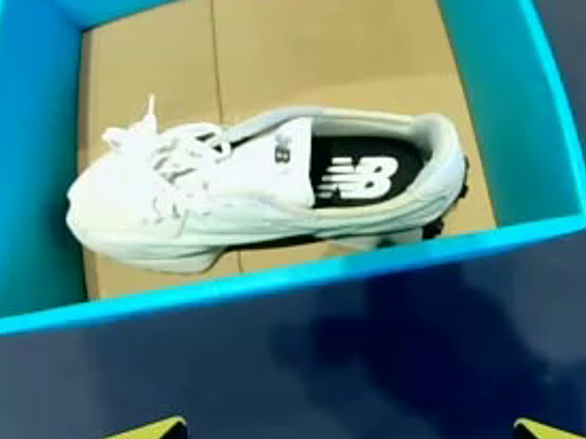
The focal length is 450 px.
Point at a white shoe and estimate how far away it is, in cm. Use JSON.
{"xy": [261, 192], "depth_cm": 24.4}
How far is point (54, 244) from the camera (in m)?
0.303
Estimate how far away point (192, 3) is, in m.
0.358
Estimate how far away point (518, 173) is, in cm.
29.5
